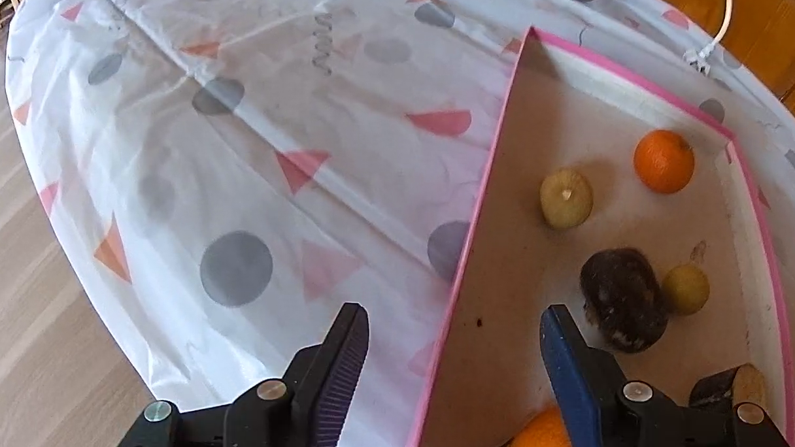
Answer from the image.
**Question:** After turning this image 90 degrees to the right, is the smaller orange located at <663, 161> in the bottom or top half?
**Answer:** bottom

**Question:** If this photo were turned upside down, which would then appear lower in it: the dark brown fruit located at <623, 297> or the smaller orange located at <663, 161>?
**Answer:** the smaller orange

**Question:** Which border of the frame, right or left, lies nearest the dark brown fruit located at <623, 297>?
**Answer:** right

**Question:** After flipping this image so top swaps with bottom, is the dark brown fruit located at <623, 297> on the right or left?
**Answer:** right

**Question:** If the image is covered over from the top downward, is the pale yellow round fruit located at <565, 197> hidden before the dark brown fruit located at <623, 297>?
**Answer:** yes

